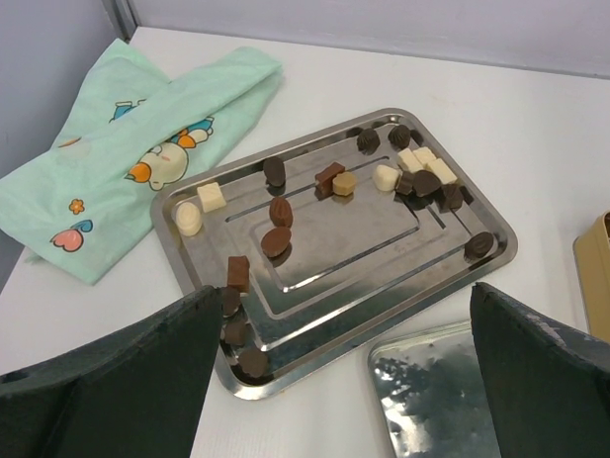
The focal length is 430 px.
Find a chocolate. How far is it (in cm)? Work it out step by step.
Pixel: (278, 236)
Edges: (264, 253), (288, 229)
Span in the image = √((288 - 264)² + (253 - 229)²) = 34 px
Real span ≈ 3.6 cm
Depth = focal length × real span / span in the image = 430 × 3.6 / 34 = 45.5 cm
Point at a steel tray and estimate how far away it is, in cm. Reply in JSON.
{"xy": [374, 264], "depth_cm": 45.7}
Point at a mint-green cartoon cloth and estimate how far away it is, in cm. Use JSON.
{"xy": [68, 203], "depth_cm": 43.2}
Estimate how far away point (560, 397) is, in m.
0.09
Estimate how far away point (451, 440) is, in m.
0.37
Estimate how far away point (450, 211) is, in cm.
50.3
